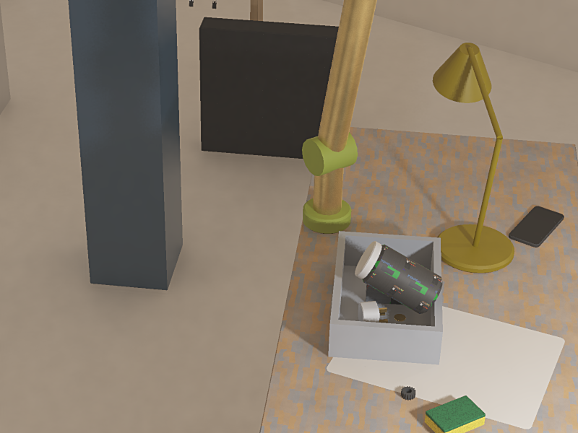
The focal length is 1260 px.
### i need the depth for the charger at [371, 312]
The charger at [371, 312] sits about 2.32 m away.

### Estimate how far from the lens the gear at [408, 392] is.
I'd say 2.20 m.

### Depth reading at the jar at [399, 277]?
2.26 m from the camera.

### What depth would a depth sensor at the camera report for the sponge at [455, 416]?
The camera is 2.11 m from the sponge at [455, 416].

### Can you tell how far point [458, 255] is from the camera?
I'd say 2.53 m.

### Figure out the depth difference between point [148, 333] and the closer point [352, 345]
Something like 1.49 m.

